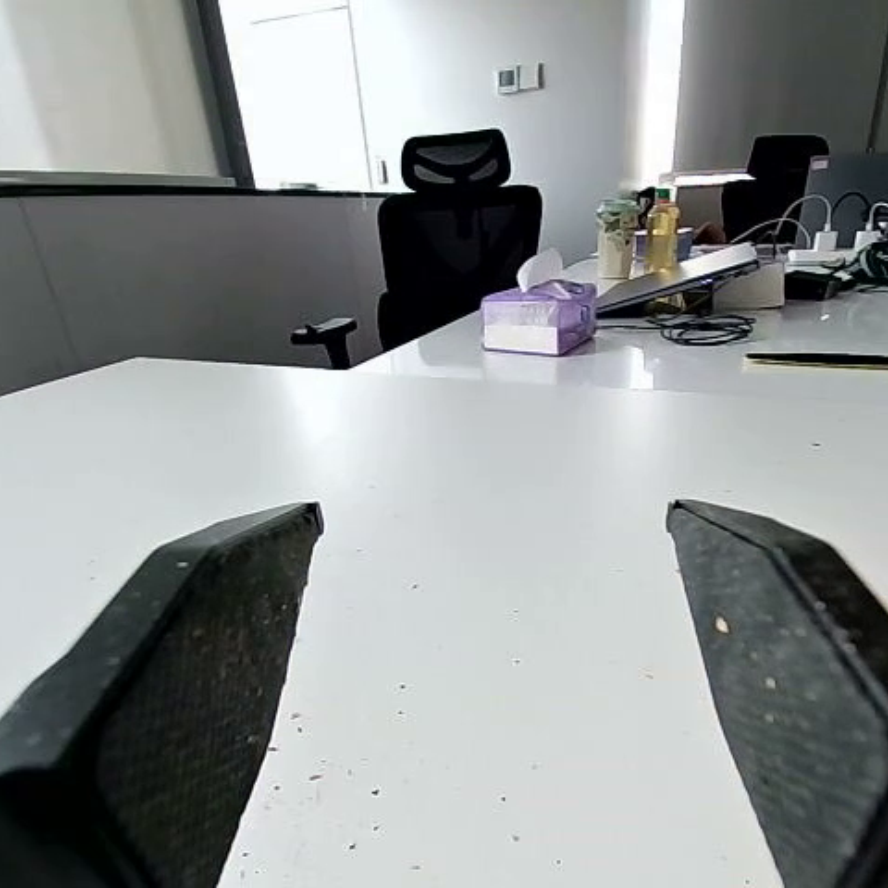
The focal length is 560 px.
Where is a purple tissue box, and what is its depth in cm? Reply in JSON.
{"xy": [548, 319], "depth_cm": 59.0}
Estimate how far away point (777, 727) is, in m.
0.065
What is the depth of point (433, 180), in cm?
155.3
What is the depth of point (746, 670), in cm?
7.2
